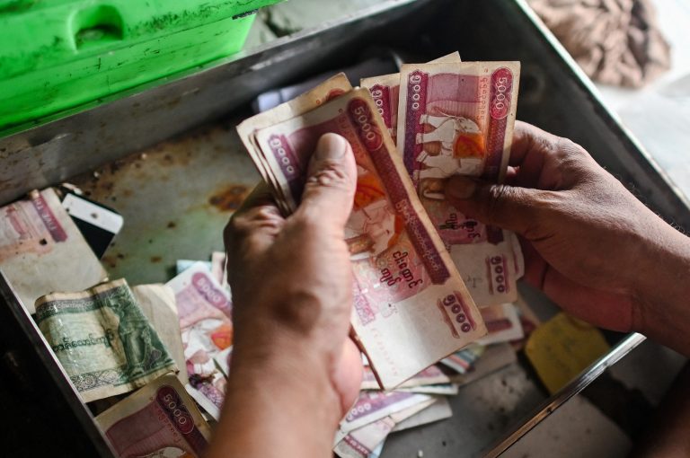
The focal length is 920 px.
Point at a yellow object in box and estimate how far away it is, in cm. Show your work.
Position in the image: (563, 349)
Opposite edges: (535, 367), (597, 329)
Span in pixels = sqrt((597 - 535)^2 + (367 - 329)^2) = 73 px
Actual span: about 5.0 cm
Distance from the camera = focal length * actual span / span in pixels = 920 * 5.0 / 73 = 63.0 cm
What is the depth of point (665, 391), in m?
0.584
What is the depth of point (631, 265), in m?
0.514
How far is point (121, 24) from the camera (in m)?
0.490
